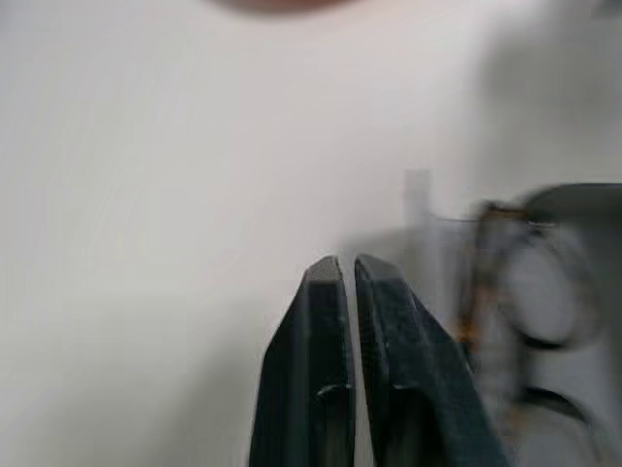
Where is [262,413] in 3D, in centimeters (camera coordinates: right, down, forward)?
(-0.7, 2.7, 5.8)

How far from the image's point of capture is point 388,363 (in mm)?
60

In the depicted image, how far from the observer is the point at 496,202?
16.5 cm

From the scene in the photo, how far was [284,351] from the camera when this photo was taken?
0.215ft

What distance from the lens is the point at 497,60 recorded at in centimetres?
20.4

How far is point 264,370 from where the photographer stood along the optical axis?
0.065 meters

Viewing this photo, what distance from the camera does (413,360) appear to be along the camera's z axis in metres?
0.061

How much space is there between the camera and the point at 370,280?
7.8 cm

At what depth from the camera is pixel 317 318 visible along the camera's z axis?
0.069m

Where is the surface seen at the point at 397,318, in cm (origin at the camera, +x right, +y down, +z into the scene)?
(1.5, 1.5, 6.8)

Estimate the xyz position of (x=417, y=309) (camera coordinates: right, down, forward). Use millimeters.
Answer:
(20, 14, 71)

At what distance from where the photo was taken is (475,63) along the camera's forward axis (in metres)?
0.206
